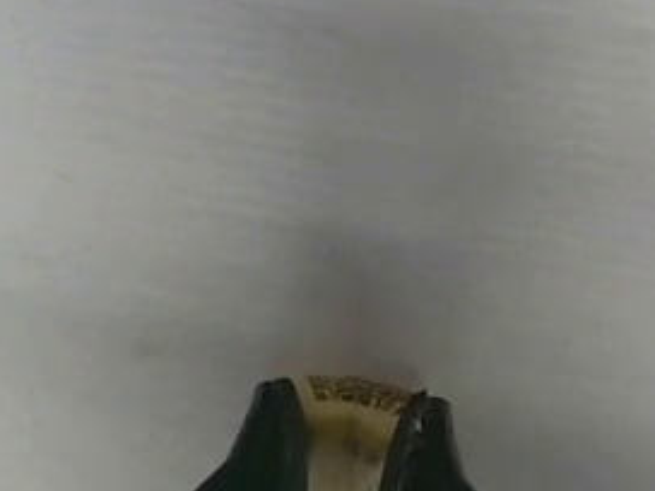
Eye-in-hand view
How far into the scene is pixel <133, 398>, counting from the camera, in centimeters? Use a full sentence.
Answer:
The range from the camera to pixel <133, 398> is 16.8 centimetres.
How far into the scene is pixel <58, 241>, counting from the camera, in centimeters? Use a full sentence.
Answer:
The range from the camera to pixel <58, 241> is 15.9 centimetres.
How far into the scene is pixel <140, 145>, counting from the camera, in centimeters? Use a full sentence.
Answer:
The range from the camera to pixel <140, 145> is 15.1 centimetres.
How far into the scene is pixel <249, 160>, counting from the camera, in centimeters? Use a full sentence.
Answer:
The range from the camera to pixel <249, 160> is 15.0 centimetres.
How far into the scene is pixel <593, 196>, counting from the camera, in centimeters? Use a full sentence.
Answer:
The range from the camera to pixel <593, 196> is 14.6 centimetres.
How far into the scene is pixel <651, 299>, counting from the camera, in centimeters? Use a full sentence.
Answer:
The range from the camera to pixel <651, 299> is 15.1 centimetres.
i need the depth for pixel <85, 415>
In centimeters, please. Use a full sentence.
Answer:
In camera coordinates, pixel <85, 415> has a depth of 17.0 centimetres.
